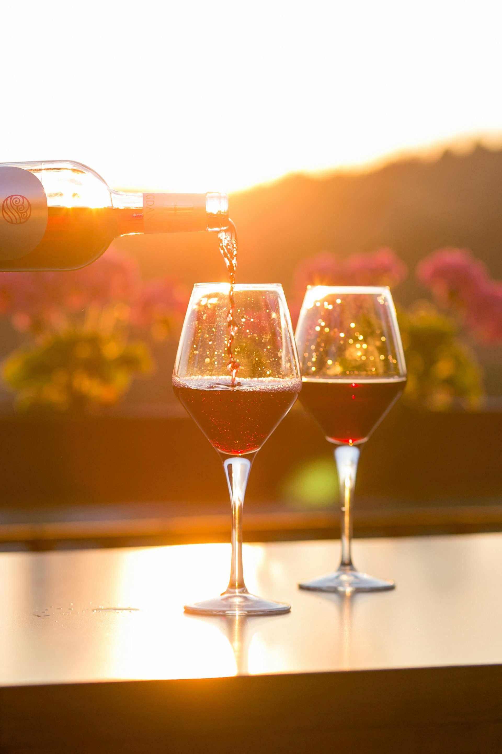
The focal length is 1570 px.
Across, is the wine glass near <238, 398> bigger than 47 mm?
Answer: Yes.
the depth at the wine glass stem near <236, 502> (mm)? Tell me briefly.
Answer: Roughly 1024 mm.
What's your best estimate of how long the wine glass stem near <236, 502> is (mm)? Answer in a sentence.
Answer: I'd put the wine glass stem near <236, 502> at 89 mm.
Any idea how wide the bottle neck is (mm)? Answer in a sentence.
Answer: My estimate is 27 mm.
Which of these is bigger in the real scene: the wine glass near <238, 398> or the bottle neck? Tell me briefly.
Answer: The wine glass, I'd say.
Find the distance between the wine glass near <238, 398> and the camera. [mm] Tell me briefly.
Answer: Estimated at 1040 mm.
